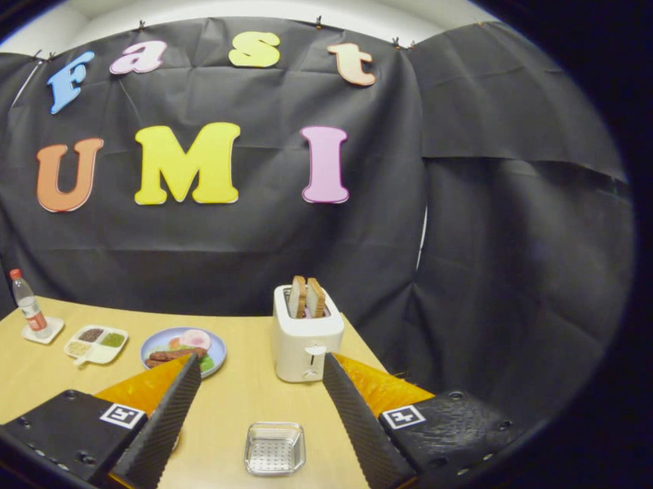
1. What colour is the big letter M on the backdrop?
Yellow
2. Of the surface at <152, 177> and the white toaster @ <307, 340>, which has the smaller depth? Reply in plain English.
Of the surface at <152, 177> and the white toaster @ <307, 340>, the shallower in depth is the white toaster @ <307, 340>.
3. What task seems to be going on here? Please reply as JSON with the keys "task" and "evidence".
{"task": "preparing a meal, possibly handling toast", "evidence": "an open gripper faces a table with bread in a toaster and a plate of food"}
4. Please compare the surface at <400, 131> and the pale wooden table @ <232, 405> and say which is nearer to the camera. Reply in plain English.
In this photo, of the surface at <400, 131> and the pale wooden table @ <232, 405>, the one closer to the camera is the pale wooden table @ <232, 405>.
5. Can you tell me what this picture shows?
A wide-angle view past two gripper fingers shows a light wooden table with food, a bottle and a kitchen appliance, in front of a dark curtain with colourful letters on it.
